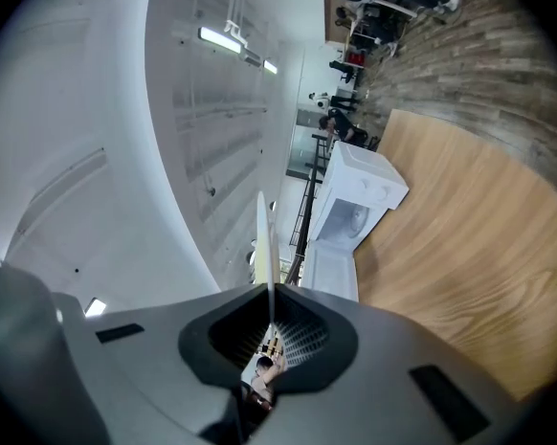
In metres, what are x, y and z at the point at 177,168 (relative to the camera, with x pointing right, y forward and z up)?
(-0.841, 1.010, 0.442)

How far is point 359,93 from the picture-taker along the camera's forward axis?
3104 mm

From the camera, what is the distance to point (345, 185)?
443 mm

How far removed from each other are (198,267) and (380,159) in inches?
107.42

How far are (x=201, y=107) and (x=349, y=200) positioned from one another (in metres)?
3.29

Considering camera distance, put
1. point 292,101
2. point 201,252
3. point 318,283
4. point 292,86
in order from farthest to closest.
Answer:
point 292,101
point 292,86
point 201,252
point 318,283

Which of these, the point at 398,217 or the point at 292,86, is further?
the point at 292,86

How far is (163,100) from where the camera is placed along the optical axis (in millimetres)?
621

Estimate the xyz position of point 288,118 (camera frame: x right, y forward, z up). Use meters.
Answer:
(0.399, 4.706, 3.924)

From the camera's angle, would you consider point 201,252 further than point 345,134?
No

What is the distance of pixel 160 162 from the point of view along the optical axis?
33.51 inches

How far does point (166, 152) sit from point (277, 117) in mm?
5319

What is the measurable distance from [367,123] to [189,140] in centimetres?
375.0

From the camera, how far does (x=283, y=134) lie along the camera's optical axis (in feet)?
17.06

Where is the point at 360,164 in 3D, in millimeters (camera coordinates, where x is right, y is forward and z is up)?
(271, 421, 190)

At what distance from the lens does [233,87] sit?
2716 mm

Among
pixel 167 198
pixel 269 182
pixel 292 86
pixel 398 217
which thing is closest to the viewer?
pixel 398 217

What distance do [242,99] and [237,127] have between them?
875 millimetres

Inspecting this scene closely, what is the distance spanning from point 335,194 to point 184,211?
1358 millimetres

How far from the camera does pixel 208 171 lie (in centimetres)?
321.3

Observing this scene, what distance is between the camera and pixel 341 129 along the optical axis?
2053 mm

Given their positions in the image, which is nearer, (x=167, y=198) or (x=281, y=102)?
(x=167, y=198)

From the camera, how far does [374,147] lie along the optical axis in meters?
2.14
